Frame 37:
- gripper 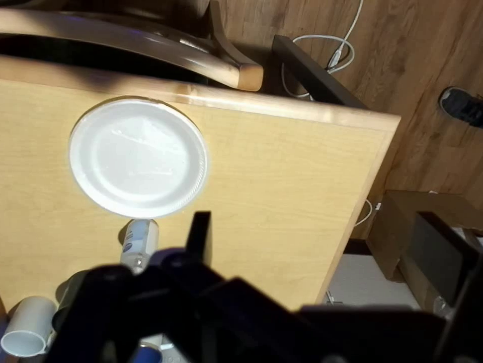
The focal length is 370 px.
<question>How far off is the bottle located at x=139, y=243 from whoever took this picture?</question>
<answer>62cm</answer>
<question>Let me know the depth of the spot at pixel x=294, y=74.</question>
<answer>105cm</answer>
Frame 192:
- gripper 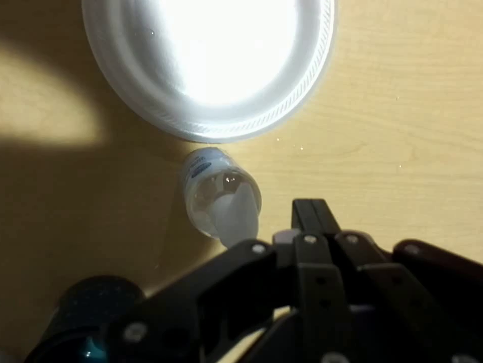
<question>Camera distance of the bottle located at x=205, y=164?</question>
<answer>30cm</answer>
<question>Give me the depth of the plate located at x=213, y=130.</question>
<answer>35cm</answer>
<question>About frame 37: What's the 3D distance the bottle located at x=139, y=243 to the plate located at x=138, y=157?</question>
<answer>14cm</answer>
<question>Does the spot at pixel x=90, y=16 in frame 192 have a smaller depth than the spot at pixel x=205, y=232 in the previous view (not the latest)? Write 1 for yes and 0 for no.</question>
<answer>0</answer>
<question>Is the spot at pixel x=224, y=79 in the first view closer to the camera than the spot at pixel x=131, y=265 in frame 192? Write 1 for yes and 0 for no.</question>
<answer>0</answer>
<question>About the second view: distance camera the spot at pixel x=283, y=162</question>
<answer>39cm</answer>
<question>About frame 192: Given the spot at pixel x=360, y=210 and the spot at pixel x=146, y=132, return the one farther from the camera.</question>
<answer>The spot at pixel x=360, y=210</answer>
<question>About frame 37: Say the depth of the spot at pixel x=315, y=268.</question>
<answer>81cm</answer>
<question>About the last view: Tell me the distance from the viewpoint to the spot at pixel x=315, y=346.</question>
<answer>7cm</answer>
